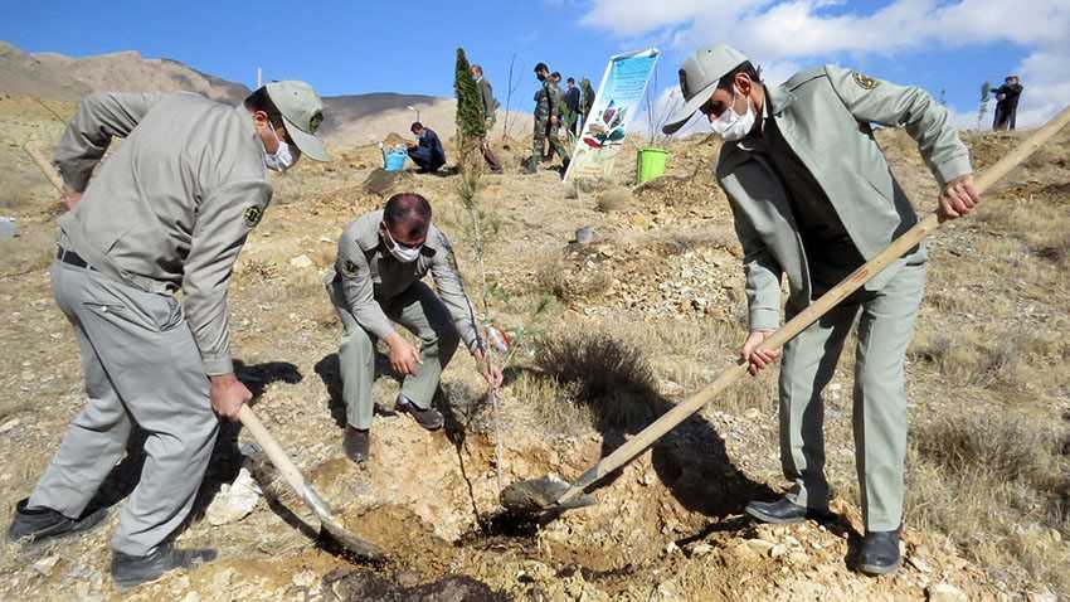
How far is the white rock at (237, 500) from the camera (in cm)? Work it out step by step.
Edges: (206, 521), (256, 481)
Actual span ≈ 31.5 cm
Apparent span = √((256 - 206)² + (521 - 481)²) = 64 px
Focal length ≈ 630 px
Depth = focal length × actual span / apparent span = 630 × 31.5 / 64 = 310.1 cm
